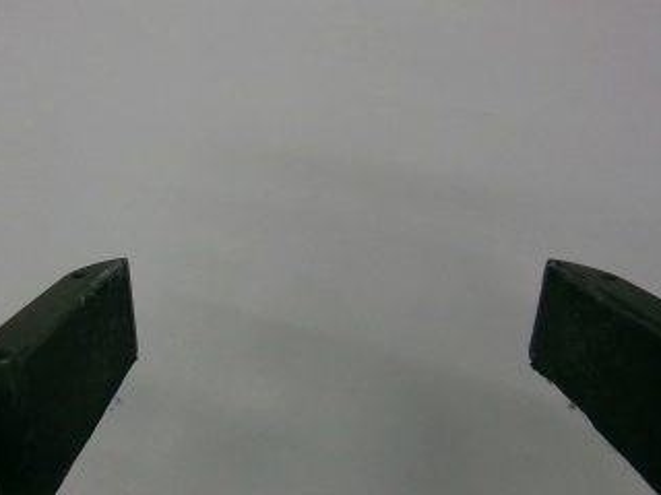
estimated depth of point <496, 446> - 11.9 centimeters
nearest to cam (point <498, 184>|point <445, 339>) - point <445, 339>
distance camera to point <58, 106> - 17.8 centimeters
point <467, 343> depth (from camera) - 13.4 centimeters
